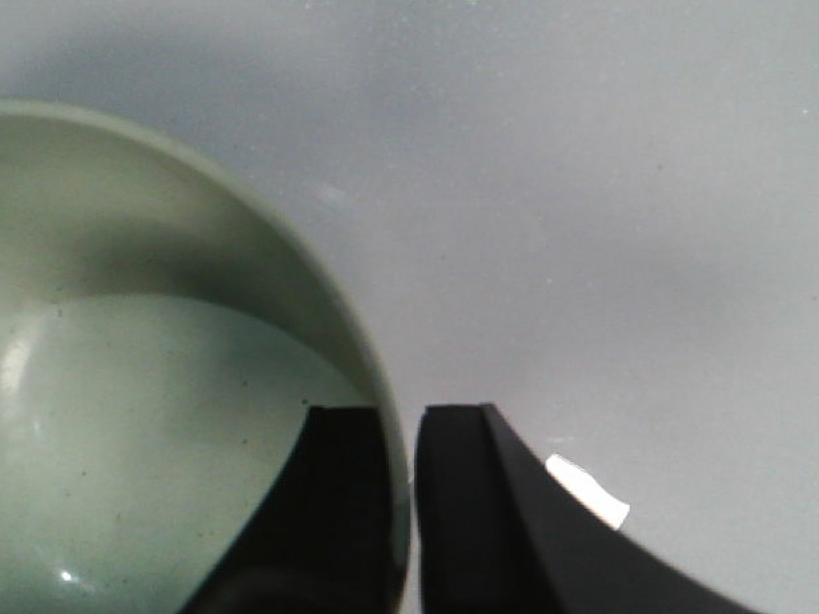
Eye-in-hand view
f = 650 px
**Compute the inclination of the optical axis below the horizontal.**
82 degrees

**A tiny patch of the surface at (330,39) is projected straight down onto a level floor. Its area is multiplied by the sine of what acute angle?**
90 degrees

